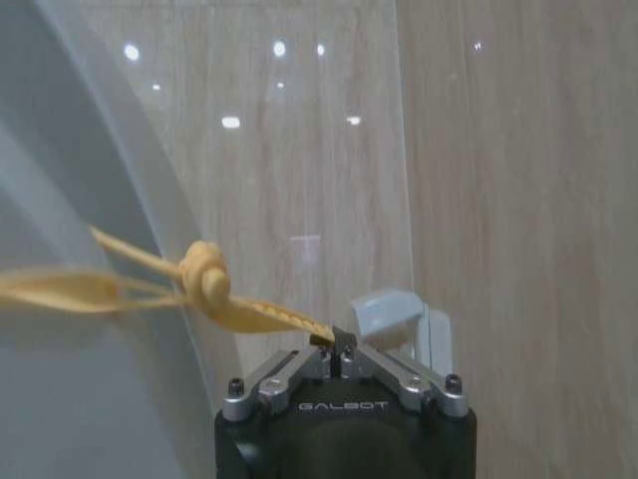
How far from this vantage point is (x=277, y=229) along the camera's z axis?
56.7 cm

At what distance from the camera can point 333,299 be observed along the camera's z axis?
566 millimetres

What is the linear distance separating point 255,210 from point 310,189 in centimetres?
10.0

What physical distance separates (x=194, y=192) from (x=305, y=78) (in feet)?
0.81

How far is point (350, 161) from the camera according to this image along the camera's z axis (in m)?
0.58

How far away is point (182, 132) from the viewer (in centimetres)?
56.1

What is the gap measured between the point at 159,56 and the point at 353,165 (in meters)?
0.37

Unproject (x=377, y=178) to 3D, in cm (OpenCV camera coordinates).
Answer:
(9.8, -8.8, 58.2)

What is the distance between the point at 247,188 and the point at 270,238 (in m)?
0.08

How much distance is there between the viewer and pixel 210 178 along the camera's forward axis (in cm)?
56.0

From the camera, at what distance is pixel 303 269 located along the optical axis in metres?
0.57

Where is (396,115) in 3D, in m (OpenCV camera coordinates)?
(0.134, -0.175, 0.590)

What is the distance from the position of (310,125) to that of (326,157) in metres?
0.05

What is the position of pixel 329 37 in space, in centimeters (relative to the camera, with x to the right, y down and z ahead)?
(1.2, -28.3, 59.2)

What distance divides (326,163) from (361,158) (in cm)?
6.3

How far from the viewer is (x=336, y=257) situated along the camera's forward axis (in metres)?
0.57

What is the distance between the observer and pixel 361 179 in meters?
0.58

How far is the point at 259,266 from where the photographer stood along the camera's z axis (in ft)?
1.84
